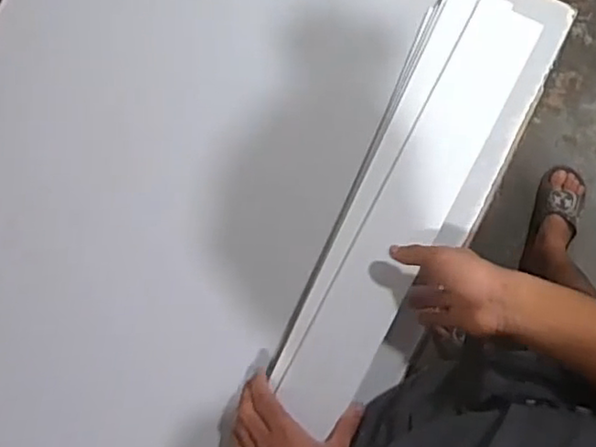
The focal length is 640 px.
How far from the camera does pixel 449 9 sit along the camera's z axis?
723 millimetres

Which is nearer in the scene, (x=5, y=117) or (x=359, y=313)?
(x=359, y=313)

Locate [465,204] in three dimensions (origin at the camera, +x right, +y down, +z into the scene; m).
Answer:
(0.197, -0.022, 0.728)

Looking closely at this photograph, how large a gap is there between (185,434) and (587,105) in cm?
128.0

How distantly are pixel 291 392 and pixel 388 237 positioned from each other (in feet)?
0.672

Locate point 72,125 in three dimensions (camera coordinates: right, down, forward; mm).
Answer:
(-291, -130, 902)

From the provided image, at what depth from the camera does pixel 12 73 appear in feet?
2.935

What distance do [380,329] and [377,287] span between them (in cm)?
4.7

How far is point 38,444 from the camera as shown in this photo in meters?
0.902

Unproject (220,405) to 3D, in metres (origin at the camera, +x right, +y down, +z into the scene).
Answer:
(-0.090, 0.221, 0.813)

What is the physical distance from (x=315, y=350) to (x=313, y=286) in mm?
74

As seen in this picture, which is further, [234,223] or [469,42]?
[234,223]

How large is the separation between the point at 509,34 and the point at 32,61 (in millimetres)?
611

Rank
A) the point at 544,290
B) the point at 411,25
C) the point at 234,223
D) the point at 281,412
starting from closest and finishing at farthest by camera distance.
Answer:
the point at 544,290 < the point at 281,412 < the point at 411,25 < the point at 234,223

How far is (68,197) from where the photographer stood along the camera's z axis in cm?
91.2

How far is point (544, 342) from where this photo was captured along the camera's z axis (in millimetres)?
547

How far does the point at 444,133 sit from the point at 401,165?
0.063 m

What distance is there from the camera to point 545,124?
1.532 m

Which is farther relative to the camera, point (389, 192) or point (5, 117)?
point (5, 117)

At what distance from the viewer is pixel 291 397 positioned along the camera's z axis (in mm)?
731

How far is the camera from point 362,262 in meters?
0.729

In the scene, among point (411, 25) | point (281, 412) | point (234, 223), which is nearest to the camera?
point (281, 412)

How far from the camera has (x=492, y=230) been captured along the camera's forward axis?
60.77 inches
